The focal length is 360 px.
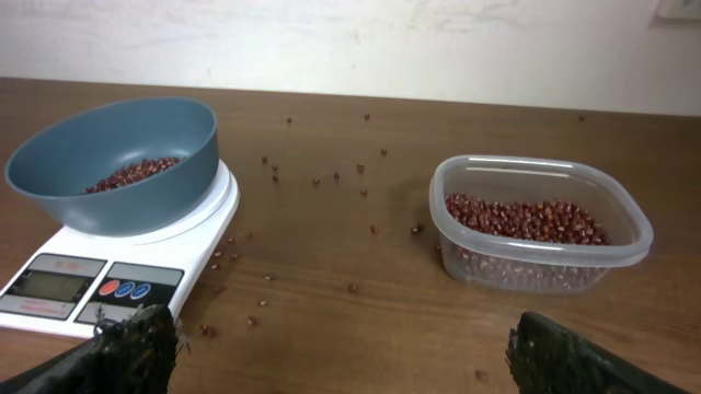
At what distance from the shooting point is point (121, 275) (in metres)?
0.301

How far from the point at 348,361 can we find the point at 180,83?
0.612 m

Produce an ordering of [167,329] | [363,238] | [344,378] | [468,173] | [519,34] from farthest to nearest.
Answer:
[519,34], [363,238], [468,173], [344,378], [167,329]

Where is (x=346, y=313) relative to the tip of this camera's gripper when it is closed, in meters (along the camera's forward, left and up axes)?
(0.200, 0.000, -0.062)

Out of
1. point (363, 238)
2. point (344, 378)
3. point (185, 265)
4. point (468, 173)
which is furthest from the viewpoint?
point (363, 238)

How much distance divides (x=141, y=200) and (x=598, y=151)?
55.0 centimetres

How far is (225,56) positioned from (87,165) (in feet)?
1.116

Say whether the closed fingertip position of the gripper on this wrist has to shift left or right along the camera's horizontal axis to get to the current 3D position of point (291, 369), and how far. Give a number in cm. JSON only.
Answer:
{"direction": "left", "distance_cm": 4.1}

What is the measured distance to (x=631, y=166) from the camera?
1.493 ft

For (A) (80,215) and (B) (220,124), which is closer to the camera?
(A) (80,215)

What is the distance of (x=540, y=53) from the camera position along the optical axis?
1.773 feet

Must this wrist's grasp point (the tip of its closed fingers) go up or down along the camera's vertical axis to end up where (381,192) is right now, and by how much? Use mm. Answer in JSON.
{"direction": "up", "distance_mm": 40}

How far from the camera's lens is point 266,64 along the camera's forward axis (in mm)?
617

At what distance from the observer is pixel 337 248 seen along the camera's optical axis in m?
0.350

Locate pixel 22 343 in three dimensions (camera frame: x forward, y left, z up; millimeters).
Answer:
(277, 255, -115)

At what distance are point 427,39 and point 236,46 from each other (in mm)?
321

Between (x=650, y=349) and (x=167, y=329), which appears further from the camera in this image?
(x=650, y=349)

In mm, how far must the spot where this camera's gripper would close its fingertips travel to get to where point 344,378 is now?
186

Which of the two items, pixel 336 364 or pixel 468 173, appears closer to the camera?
pixel 336 364

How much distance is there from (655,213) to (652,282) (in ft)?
0.369

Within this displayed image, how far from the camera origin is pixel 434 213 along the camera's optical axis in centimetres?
28.6

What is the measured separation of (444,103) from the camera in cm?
60.3

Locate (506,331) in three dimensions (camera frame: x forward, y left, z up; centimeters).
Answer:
(28.1, -12.7, -10.7)

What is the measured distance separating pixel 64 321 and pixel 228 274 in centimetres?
12.5

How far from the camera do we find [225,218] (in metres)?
0.353

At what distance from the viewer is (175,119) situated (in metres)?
0.389

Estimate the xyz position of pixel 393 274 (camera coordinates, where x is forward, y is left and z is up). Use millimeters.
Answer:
(325, -42, -71)
